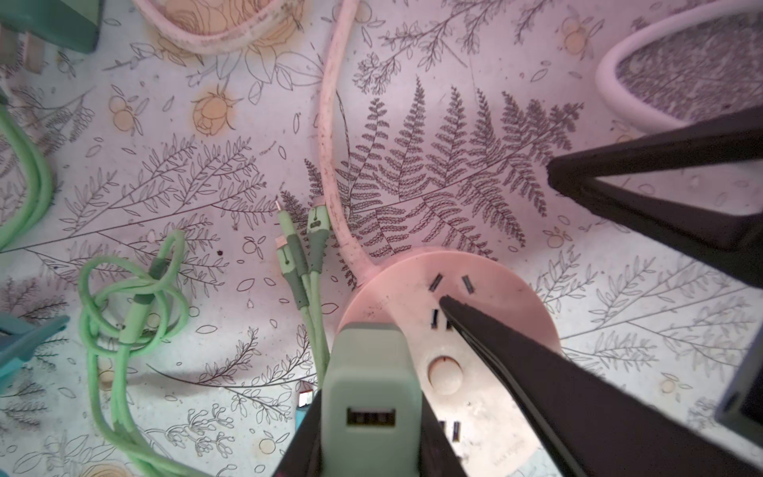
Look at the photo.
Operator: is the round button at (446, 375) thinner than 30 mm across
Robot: Yep.
